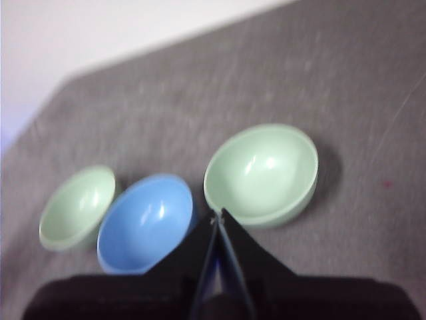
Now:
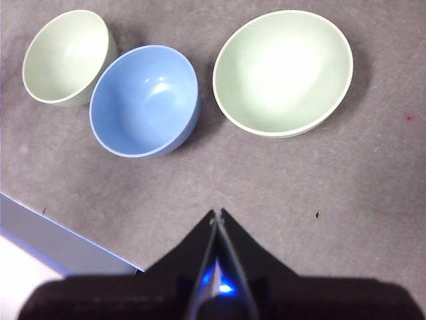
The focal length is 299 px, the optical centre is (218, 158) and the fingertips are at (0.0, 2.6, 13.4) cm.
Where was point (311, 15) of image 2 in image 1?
[275, 127]
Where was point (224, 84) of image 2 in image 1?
[214, 190]
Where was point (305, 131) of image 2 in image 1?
[294, 210]
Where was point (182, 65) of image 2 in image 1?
[179, 189]
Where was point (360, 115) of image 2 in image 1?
[344, 193]
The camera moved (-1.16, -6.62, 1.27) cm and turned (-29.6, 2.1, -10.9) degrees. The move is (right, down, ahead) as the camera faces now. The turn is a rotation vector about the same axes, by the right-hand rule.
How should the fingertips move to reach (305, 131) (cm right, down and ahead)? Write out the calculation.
In image 1: (294, 210)
Lens distortion: small
With the camera's turn undone = (294, 210) rotated by (29.6, -2.1, 10.9) degrees = (288, 65)
Disparity in y = 65 − 131 = -66 px
Pixels from centre = 65 − 158 = -93 px
Depth = (focal length × move down − pixels from centre × move ahead) / disparity = (299 × (-6.62) − (-93) × 1.27) / (-66) = (-1979.38 − (-118.11)) / (-66) = -1861.27 / (-66) = 28.2 cm
Right of the camera = (x − centre x) × depth / focal length = (305 − 218) × 28.2 / 299 = 8.2 cm
Down from the camera = (y − centre y) × depth / focal length = (131 − 158) × 28.2 / 299 = -2.5 cm
From the fingertips = (right, down, depth) − fingertips = (8.2, -2.5, 28.2) − (0.0, 2.6, 13.4) = (8.2, -5.1, 14.8) cm
Is that point where the fingertips would close? no
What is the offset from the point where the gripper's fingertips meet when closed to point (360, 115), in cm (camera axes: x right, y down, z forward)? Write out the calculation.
In image 1: (344, 193)
Lens distortion: small
With the camera's turn undone = (344, 193) rotated by (29.6, -2.1, 10.9) degrees = (344, 58)
Disparity in y = 58 − 115 = -57 px
Pixels from centre = 58 − 158 = -100 px
Depth = (focal length × move down − pixels from centre × move ahead) / disparity = (299 × (-6.62) − (-100) × 1.27) / (-57) = (-1979.38 − (-127)) / (-57) = -1852.38 / (-57) = 32.5 cm
Right of the camera = (x − centre x) × depth / focal length = (360 − 218) × 32.5 / 299 = 15.4 cm
Down from the camera = (y − centre y) × depth / focal length = (115 − 158) × 32.5 / 299 = -4.7 cm
From the fingertips = (right, down, depth) − fingertips = (15.4, -4.7, 32.5) − (0.0, 2.6, 13.4) = (15.4, -7.3, 19.1) cm
Is that point where the fingertips would close? no
